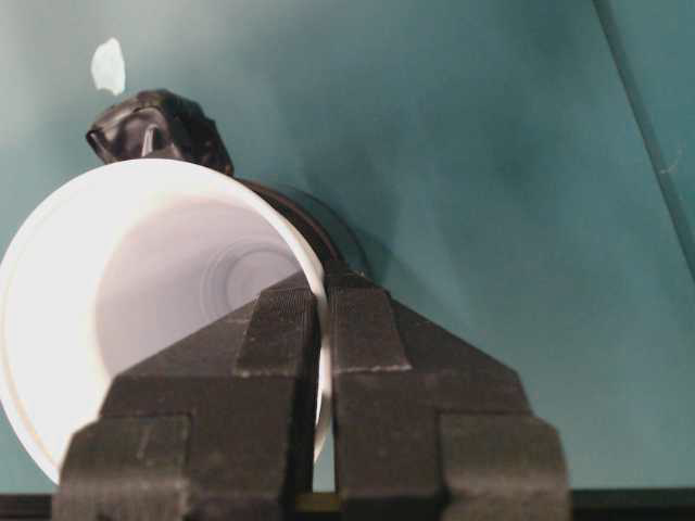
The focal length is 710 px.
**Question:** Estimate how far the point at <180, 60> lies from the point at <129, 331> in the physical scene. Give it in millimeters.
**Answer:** 109 mm

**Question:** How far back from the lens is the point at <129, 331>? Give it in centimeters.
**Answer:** 18.1 cm

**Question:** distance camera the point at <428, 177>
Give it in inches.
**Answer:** 9.2 in

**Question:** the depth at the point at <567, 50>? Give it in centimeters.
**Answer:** 22.5 cm

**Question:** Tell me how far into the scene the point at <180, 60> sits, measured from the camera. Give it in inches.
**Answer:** 9.6 in

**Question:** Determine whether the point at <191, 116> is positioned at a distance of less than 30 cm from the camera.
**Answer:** Yep

